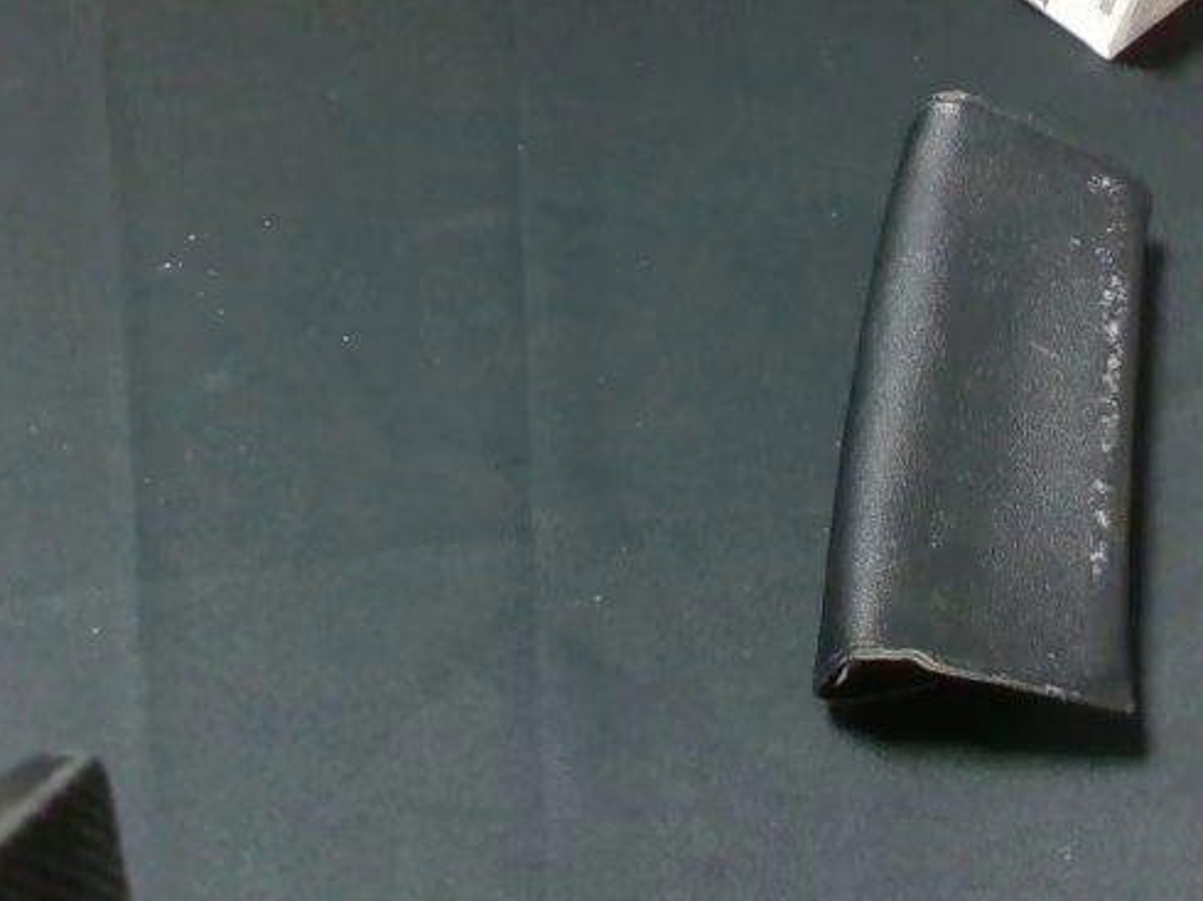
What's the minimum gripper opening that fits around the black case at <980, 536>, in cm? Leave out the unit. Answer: 7.4
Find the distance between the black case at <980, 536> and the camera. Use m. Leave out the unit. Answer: 0.359
